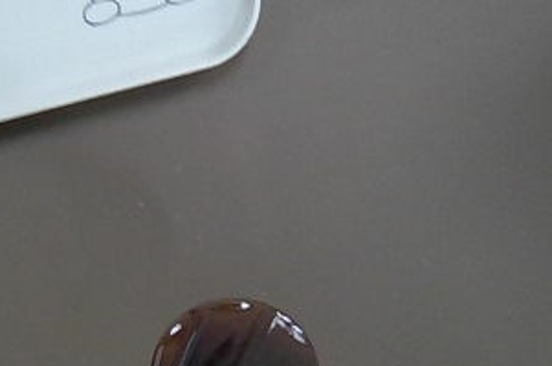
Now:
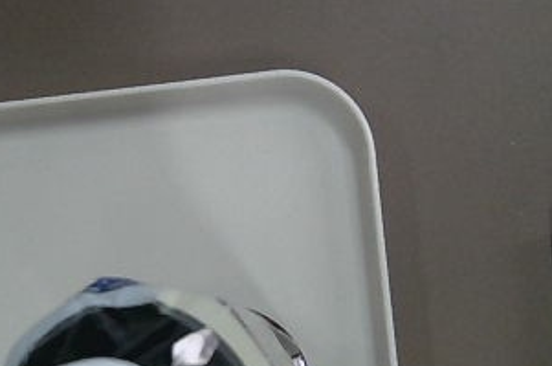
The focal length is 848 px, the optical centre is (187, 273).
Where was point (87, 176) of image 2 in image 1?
out of view
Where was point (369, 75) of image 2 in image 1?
out of view
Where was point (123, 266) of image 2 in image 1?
out of view
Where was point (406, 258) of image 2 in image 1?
out of view
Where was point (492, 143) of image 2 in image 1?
out of view
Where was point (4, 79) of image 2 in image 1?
out of view
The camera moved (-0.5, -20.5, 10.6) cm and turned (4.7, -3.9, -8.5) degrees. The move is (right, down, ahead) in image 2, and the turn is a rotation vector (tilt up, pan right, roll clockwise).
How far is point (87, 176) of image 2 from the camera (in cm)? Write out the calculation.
In image 1: out of view, so can't triangulate
Depth ≈ 33.6 cm
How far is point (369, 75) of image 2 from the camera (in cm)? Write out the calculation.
In image 1: out of view, so can't triangulate
Depth ≈ 33.1 cm
